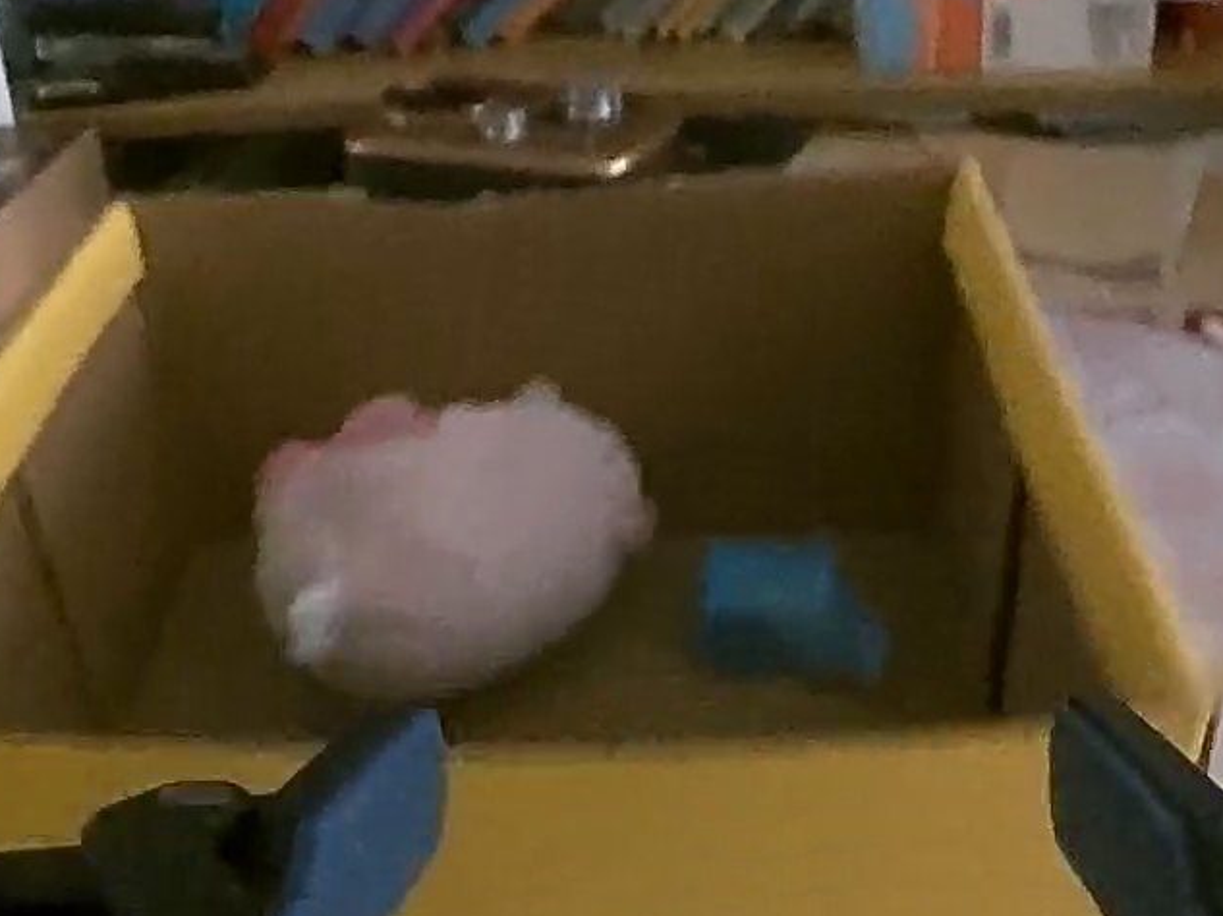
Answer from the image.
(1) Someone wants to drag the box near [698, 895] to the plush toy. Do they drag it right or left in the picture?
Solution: left
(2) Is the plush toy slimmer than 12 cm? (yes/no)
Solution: yes
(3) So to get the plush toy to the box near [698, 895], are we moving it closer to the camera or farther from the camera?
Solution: closer
